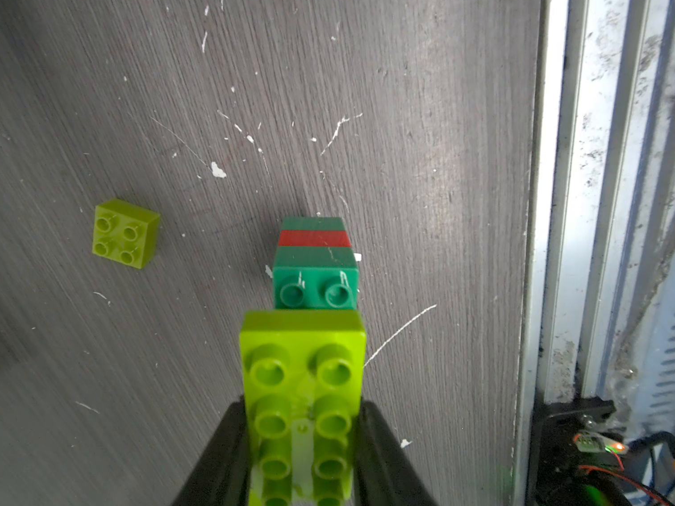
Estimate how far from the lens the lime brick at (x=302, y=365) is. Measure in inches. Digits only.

3

